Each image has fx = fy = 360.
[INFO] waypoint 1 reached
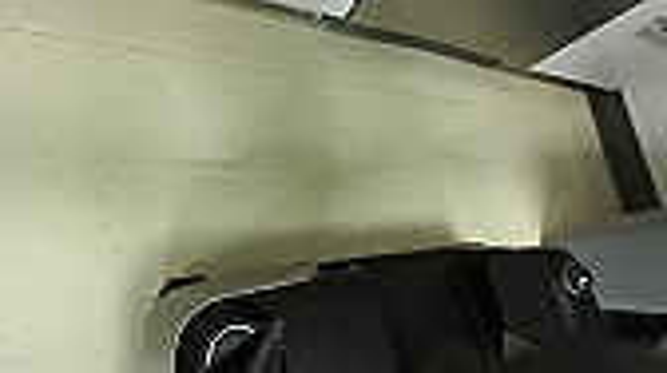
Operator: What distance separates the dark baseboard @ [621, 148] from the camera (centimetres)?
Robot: 130 centimetres
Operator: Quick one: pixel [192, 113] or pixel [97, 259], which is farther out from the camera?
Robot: Pixel [192, 113]
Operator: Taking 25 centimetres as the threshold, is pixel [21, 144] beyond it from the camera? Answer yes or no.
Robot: Yes
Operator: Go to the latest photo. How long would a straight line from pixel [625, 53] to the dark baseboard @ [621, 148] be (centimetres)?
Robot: 41 centimetres
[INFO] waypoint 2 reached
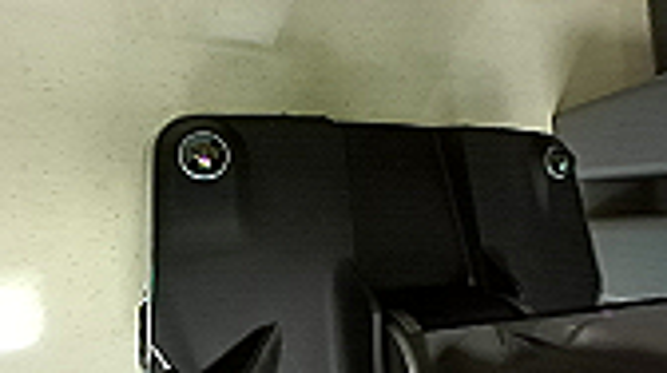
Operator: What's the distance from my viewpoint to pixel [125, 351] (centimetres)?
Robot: 61 centimetres
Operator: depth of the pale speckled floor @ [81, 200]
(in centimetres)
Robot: 61 centimetres
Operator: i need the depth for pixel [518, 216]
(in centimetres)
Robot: 54 centimetres
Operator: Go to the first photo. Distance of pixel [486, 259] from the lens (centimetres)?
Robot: 53 centimetres
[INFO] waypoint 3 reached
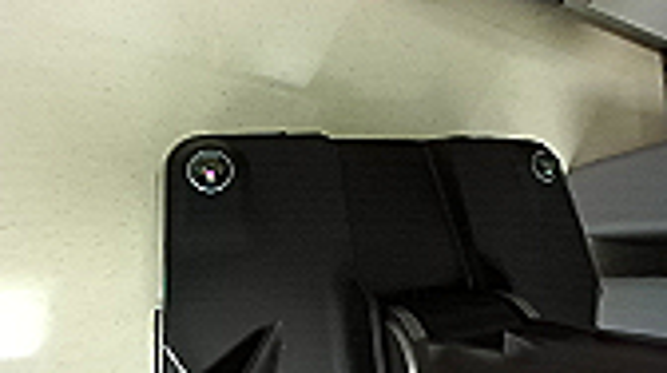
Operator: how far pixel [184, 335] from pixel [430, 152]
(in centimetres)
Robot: 44 centimetres
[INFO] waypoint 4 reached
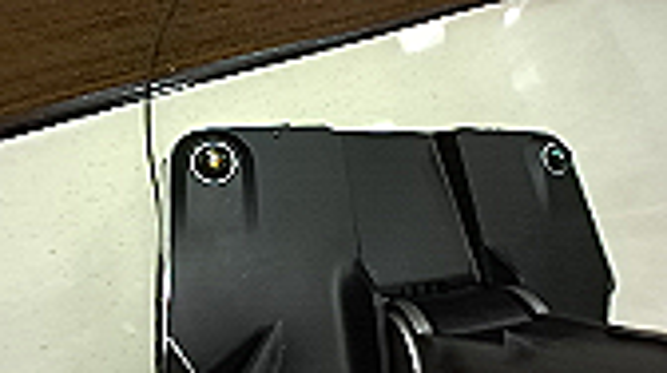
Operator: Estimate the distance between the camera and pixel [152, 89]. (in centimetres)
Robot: 70 centimetres
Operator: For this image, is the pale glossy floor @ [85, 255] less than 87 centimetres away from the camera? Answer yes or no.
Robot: Yes
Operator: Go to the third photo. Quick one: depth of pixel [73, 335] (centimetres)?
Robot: 62 centimetres
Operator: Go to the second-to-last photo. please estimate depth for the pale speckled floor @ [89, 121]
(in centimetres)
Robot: 69 centimetres
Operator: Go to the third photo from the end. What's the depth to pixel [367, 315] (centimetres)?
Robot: 41 centimetres
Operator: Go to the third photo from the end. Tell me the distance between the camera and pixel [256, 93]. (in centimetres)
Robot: 73 centimetres
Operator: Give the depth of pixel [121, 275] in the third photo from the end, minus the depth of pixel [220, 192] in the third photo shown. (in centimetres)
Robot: 18 centimetres
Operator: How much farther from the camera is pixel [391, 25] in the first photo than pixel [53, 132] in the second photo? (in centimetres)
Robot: 21 centimetres
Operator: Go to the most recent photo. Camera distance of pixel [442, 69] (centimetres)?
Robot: 93 centimetres
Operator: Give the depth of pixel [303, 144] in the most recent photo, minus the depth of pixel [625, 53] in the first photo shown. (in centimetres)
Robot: -56 centimetres
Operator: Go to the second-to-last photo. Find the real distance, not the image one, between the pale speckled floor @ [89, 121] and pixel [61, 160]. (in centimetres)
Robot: 9 centimetres
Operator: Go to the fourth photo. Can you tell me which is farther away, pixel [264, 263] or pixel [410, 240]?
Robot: Pixel [410, 240]
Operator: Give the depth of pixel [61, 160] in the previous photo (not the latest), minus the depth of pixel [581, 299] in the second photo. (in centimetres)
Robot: 10 centimetres
